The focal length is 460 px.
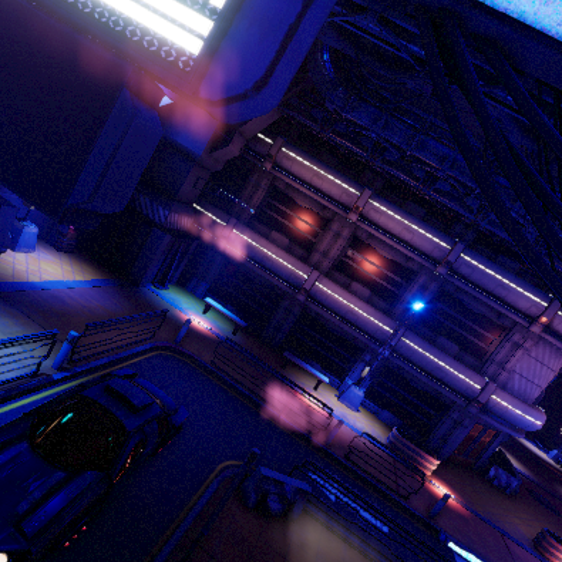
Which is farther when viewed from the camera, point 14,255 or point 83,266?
point 83,266

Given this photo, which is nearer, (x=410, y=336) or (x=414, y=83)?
(x=414, y=83)

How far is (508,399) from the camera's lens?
21.6 m

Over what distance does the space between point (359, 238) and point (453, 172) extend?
887 cm

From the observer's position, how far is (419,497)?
1694cm

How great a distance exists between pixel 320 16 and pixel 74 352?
1139 cm

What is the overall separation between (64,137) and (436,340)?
22856mm

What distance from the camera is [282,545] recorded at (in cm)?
984

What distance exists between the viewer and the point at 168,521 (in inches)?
346

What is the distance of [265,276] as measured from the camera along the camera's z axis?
78.1 ft

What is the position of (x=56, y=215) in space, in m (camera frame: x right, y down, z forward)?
(-1.03, -0.29, 2.04)

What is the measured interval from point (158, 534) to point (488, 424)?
66.7ft

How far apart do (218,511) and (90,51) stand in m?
7.56

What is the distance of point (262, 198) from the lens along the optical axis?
80.5 feet

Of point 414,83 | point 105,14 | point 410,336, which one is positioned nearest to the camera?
point 105,14

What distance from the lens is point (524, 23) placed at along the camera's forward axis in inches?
155

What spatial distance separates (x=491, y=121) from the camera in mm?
4100

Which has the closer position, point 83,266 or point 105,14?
point 105,14

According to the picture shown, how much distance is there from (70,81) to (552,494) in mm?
37178

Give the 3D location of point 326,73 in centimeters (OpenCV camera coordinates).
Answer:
(147, -690, 1593)

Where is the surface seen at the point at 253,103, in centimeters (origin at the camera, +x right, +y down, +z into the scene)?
(-12, -74, 197)

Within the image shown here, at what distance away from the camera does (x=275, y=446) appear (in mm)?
14486

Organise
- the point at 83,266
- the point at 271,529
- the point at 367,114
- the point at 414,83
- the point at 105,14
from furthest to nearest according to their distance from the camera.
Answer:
the point at 83,266 > the point at 367,114 > the point at 414,83 > the point at 271,529 > the point at 105,14
